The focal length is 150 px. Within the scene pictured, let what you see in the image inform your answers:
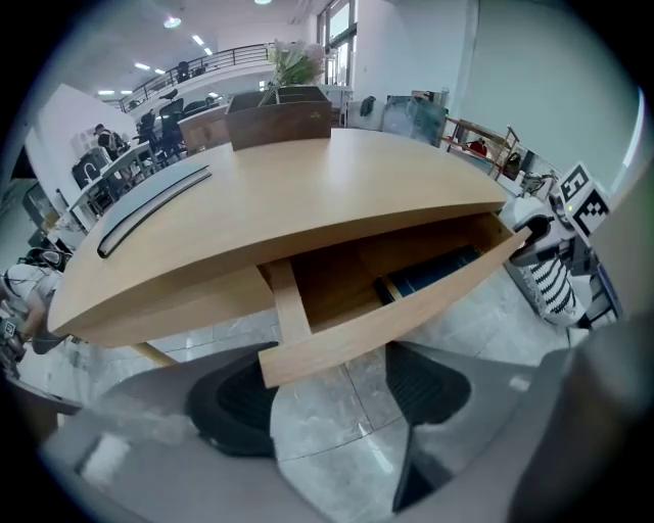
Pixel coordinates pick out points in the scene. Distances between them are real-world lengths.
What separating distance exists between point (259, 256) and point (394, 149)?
0.907 feet

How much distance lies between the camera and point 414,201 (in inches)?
3.72

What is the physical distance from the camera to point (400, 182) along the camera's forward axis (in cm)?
11.5

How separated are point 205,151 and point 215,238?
432 millimetres

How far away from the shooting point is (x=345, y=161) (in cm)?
14.3

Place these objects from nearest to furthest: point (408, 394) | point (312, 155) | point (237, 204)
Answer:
point (408, 394)
point (237, 204)
point (312, 155)

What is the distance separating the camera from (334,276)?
17.0 centimetres

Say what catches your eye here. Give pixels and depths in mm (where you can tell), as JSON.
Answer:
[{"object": "drawer", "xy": [409, 305]}, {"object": "tabletop", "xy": [306, 194], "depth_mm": 94}]

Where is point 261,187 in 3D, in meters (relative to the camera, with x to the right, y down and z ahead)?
(-0.054, -0.059, 0.103)

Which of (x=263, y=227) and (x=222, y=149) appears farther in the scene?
(x=222, y=149)

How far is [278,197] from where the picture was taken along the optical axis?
9.2 cm

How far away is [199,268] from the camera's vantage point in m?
0.062

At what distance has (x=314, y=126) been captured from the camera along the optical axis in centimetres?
22.7

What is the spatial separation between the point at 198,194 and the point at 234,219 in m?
0.076

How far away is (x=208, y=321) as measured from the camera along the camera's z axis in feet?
0.494

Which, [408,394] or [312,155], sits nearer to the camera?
[408,394]

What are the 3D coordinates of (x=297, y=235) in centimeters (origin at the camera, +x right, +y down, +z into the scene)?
(-1.7, -1.5, 7.3)

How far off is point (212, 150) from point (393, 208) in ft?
1.466
